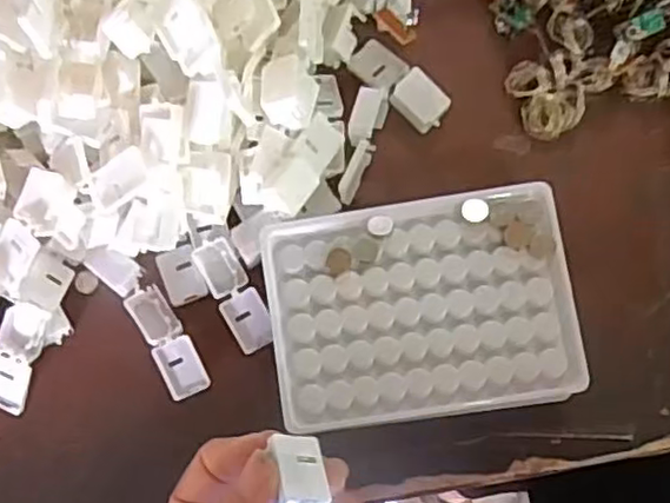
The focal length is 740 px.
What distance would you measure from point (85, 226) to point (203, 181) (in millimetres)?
58

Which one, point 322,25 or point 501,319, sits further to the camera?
point 322,25

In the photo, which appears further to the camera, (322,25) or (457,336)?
(322,25)

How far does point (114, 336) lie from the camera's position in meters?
0.354

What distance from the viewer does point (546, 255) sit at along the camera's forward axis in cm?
33.3

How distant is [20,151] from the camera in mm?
362

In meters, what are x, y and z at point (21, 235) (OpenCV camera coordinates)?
(-0.143, -0.006, 0.341)

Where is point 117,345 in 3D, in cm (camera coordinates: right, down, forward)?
(-10.5, 4.6, 35.3)

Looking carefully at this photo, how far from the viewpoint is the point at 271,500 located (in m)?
0.243

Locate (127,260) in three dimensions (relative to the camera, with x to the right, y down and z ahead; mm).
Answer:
(-100, 6, 360)

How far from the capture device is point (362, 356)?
1.060ft

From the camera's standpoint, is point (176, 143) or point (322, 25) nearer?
point (176, 143)

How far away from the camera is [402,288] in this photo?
1.092 feet

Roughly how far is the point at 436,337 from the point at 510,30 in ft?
0.543

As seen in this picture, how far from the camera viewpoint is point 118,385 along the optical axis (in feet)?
1.147

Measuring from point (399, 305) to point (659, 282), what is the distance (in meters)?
0.129

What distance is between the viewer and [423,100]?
0.380 meters

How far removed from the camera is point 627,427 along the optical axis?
339 mm

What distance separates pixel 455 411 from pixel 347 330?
0.059 m

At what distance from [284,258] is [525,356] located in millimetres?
114

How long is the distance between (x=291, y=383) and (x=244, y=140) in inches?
4.52
